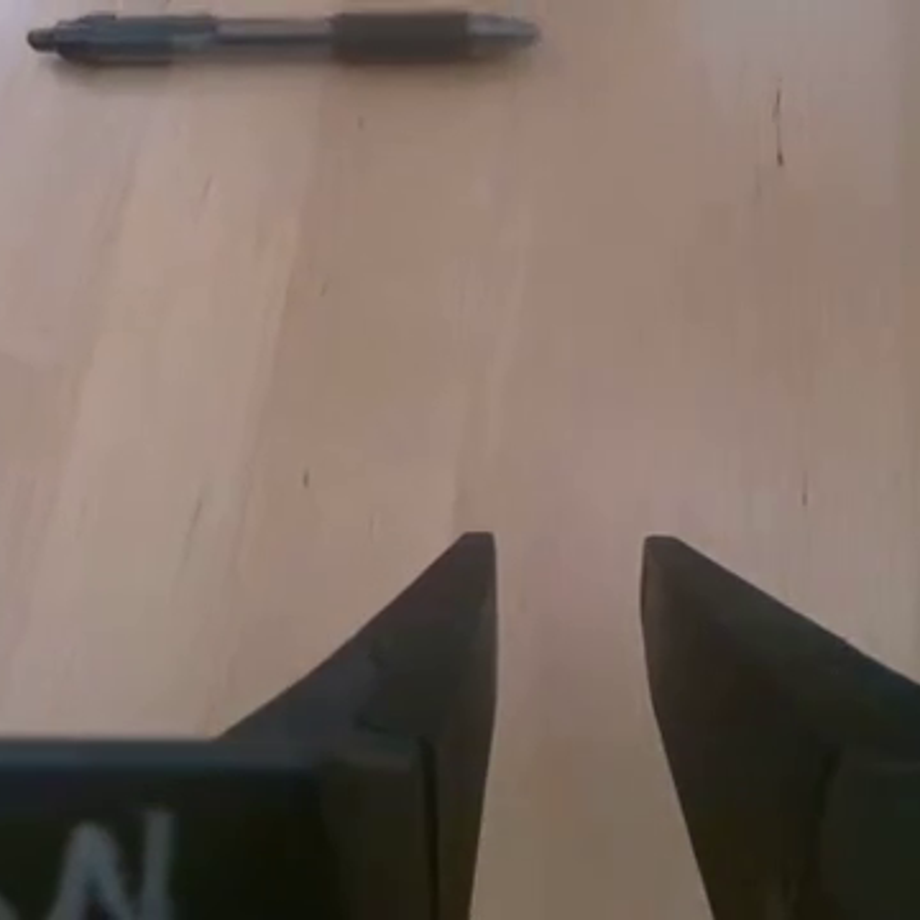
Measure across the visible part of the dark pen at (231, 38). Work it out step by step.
Real size ≈ 14.1 cm
Edges: (29, 40), (537, 36)
Apparent size = √((537 − 29)² + (40 − 36)²) = 508 px
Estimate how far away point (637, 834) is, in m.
0.154
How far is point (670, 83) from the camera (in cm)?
20.3
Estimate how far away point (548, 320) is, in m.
0.187
